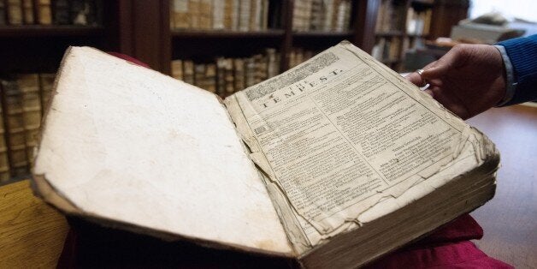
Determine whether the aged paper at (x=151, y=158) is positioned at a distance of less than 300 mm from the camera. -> No
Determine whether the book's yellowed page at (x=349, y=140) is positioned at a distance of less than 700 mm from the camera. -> Yes
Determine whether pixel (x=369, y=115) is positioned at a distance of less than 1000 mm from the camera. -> Yes
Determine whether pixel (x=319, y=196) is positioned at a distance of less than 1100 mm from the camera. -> Yes
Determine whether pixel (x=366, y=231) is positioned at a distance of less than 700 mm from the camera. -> Yes
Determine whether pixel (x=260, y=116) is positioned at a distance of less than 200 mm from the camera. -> No
